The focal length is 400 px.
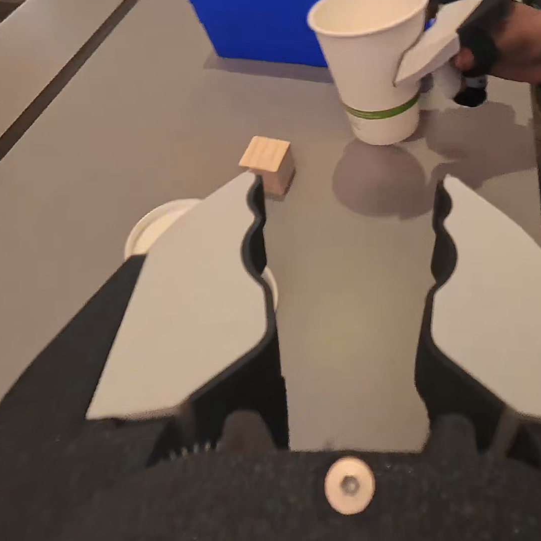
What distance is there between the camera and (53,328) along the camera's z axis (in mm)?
398

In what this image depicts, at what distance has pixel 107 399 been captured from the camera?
0.072 m

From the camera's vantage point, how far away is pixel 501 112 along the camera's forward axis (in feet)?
1.286

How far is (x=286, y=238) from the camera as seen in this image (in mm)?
385

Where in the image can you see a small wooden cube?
(267, 164)

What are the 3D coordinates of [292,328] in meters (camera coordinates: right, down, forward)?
(0.025, 0.044, 0.347)

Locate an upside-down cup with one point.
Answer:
(157, 227)

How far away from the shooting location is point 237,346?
0.248 ft

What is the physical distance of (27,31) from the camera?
2.050 ft

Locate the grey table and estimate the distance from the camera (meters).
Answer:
(133, 123), 0.496 meters

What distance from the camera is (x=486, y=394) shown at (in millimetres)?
62

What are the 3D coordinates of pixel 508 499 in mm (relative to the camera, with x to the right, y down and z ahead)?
(29, 27, 48)

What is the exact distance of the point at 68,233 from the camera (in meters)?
0.441

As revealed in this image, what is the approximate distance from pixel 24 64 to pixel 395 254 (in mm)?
561
